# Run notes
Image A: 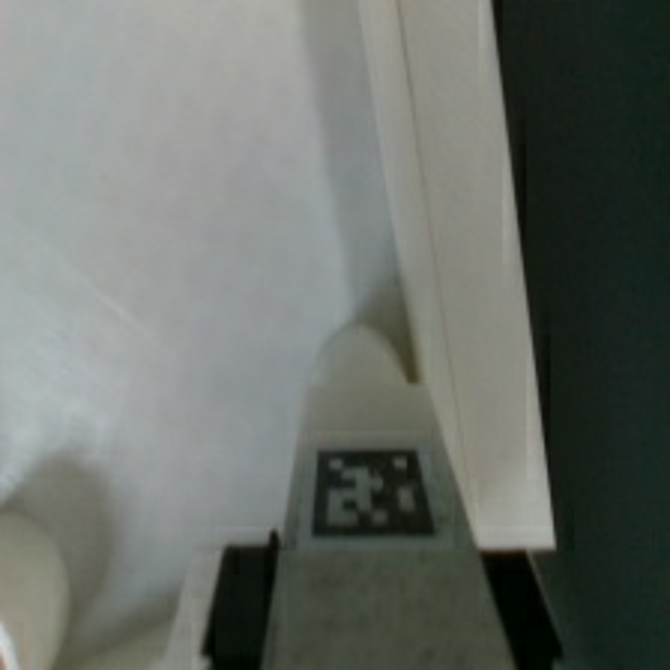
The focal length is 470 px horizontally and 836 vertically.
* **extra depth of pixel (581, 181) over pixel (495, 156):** 0.030 meters
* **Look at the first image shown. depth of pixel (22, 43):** 0.128 meters
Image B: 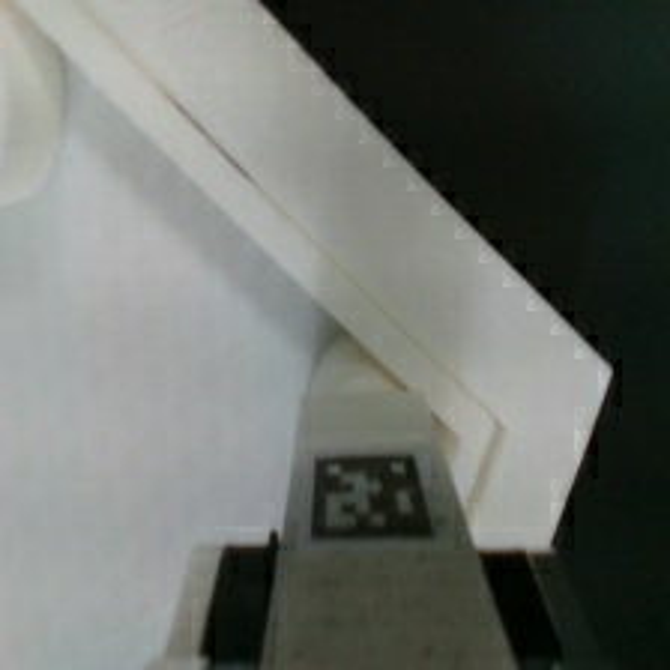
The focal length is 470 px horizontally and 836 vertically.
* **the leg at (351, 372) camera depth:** 0.124 meters
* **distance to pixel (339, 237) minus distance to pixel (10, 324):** -0.028 meters
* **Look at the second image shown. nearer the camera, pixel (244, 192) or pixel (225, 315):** Pixel (244, 192)
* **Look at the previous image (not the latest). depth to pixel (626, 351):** 0.149 meters
